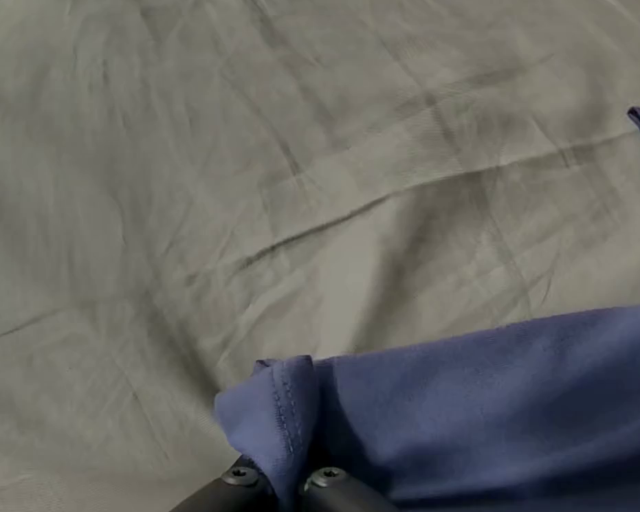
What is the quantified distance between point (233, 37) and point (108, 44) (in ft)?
0.230

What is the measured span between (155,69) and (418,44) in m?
0.115

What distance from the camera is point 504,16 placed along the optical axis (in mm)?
166

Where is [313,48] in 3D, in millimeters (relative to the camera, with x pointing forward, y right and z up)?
(151, -1, 88)

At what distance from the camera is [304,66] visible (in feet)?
0.493

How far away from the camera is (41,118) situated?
5.61 inches

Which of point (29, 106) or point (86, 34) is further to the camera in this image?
point (86, 34)

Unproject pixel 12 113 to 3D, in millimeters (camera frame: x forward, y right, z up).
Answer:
(146, -150, 75)

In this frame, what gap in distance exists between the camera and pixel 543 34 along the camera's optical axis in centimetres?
16.1

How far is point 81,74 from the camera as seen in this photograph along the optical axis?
0.500 feet

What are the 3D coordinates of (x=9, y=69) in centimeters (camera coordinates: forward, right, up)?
(16.6, -18.0, 11.6)

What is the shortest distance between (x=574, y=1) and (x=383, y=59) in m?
0.166

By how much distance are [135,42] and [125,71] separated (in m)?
0.025

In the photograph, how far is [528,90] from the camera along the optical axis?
14.2cm

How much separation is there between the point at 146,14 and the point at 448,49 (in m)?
0.155

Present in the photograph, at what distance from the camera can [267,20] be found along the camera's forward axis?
0.162 meters

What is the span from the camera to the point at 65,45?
0.169 metres

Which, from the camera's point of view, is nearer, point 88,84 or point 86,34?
point 88,84

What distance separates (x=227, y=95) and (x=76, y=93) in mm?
73

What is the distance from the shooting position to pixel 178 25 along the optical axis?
0.164 meters
